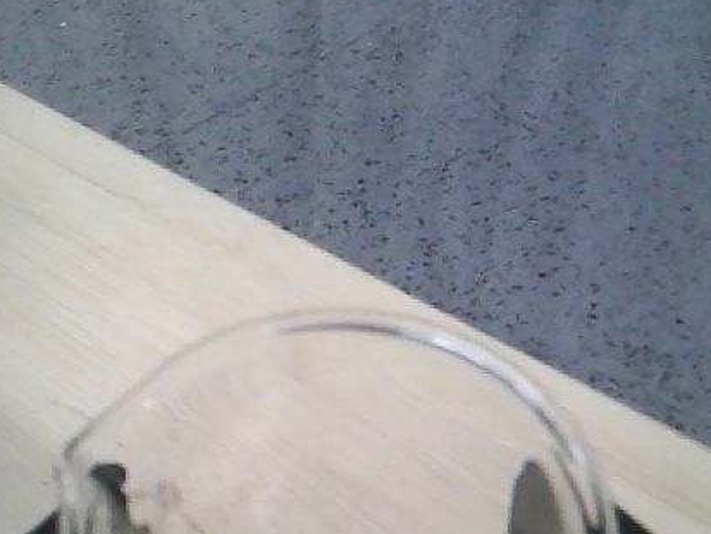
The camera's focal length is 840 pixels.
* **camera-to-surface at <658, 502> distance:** 5.7 inches
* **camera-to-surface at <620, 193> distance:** 9.9 inches
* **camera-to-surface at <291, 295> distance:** 7.3 inches
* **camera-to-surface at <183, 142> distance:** 10.6 inches
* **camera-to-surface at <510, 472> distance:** 5.9 inches
